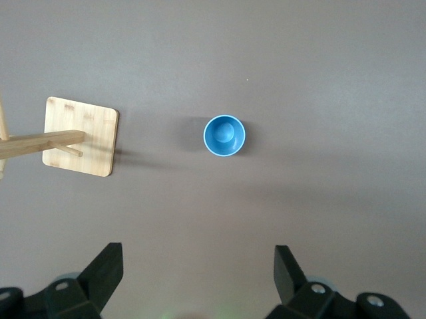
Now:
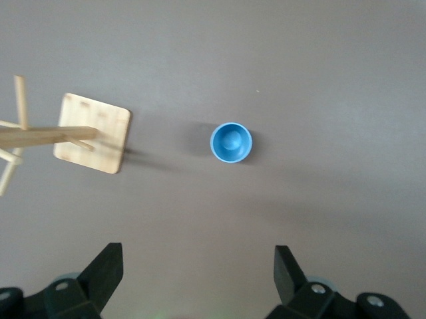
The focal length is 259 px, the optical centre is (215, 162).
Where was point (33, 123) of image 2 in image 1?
[16, 131]
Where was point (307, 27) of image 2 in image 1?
[294, 9]
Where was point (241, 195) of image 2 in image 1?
[239, 188]
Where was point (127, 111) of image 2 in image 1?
[114, 111]
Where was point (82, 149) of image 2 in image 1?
[71, 155]
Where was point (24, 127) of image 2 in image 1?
[4, 138]
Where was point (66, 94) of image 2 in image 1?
[49, 98]
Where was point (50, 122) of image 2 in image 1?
[35, 129]
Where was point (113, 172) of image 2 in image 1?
[105, 175]
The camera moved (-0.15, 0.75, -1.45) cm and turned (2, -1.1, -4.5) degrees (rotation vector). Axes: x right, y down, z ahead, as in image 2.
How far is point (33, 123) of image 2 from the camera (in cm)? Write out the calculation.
Same point in image 1: (16, 131)
Lens distortion: small
Without the rotation = (16, 131) rotated by (-2, 1.1, 4.5) degrees = (27, 125)
Parallax in x = 27 - 33 = -6 px, too small to triangulate
Depth: about 61.9 cm
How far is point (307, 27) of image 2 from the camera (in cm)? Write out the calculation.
Same point in image 1: (294, 9)
Lens distortion: small
Without the rotation = (294, 9) rotated by (-2, 1.1, 4.5) degrees = (309, 27)
Parallax in x = 309 - 307 = 2 px, too small to triangulate
Depth: about 56.4 cm
